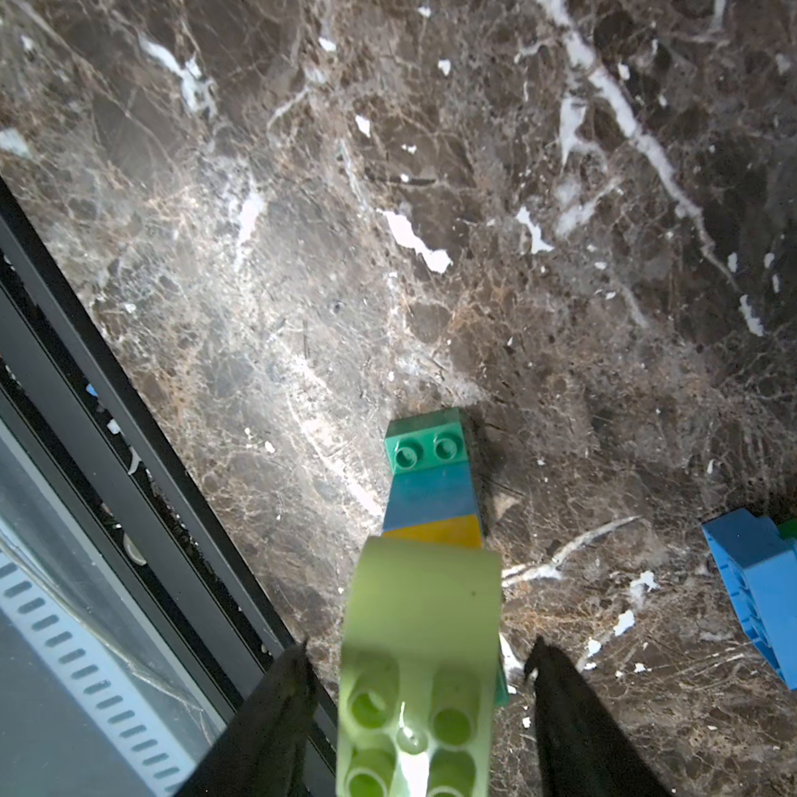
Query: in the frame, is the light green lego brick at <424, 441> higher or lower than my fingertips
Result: higher
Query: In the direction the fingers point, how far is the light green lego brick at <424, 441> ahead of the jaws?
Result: 3.6 in
